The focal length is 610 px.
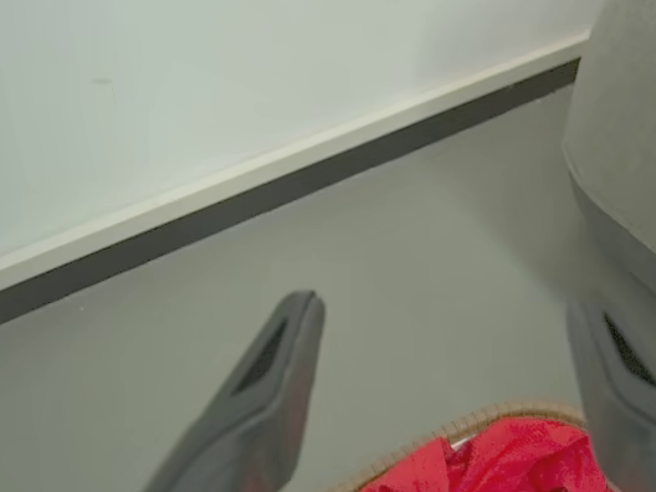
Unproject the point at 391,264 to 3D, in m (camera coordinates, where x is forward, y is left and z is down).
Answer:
(0.617, -0.066, 0.019)

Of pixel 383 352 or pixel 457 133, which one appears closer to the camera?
pixel 383 352

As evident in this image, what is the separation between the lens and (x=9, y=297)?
60.9 centimetres

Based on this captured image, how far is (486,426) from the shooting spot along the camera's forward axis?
349 mm

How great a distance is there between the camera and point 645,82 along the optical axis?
405 mm

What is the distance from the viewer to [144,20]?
50.5 centimetres

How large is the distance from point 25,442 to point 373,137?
1.421 feet

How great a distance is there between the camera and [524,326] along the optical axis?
547mm

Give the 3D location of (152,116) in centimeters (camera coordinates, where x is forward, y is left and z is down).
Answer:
(56.0, 14.9, -11.2)

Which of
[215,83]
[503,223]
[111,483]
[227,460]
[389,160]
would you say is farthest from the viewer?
[389,160]

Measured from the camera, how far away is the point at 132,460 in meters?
0.514

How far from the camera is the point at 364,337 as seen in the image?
563mm

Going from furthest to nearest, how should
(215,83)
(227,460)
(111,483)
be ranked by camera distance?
(215,83), (111,483), (227,460)

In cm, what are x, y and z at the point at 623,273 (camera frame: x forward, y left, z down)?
(57.0, -29.5, 2.8)

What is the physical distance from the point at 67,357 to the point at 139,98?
0.795ft

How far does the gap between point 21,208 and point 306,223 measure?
25.9 centimetres

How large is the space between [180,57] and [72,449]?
1.098 feet

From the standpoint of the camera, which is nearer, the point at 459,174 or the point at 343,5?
the point at 343,5

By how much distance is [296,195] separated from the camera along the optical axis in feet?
2.253

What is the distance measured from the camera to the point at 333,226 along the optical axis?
2.164 ft

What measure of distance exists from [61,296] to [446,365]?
1.246 ft

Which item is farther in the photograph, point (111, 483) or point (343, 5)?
point (343, 5)

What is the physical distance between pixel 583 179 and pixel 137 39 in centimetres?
38.6
